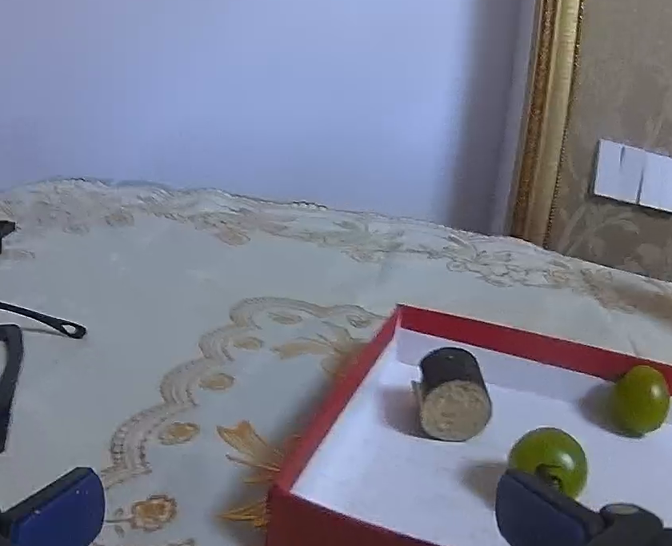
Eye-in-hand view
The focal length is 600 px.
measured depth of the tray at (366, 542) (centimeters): 16.4
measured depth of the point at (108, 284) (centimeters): 40.5
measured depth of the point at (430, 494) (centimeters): 22.8
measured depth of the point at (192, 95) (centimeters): 93.8
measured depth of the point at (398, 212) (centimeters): 99.8
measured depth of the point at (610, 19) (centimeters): 81.5
